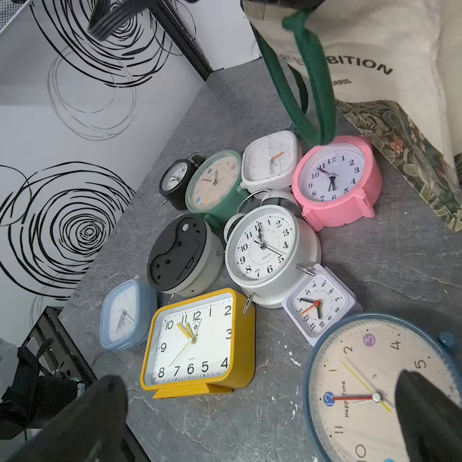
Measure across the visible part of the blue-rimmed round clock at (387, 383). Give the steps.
Real size ≈ 12.2 cm
Edge pixels: (323, 460), (429, 335)
Size in pixels = √((429 − 323)² + (460 − 335)²) = 164 px
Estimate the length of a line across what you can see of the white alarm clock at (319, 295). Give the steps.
Real size ≈ 6.4 cm
Edge pixels: (290, 318), (340, 281)
Size in pixels = √((340 − 290)² + (318 − 281)²) = 62 px
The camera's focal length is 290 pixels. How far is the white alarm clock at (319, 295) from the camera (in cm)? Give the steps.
Depth = focal length × real size / size in pixels = 290 × 6.4 / 62 = 29.9 cm
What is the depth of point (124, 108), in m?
0.746
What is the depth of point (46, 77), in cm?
62.6
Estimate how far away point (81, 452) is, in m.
0.075
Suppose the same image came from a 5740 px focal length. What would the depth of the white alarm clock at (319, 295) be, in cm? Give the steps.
Depth = focal length × real size / size in pixels = 5740 × 6.4 / 62 = 592.5 cm
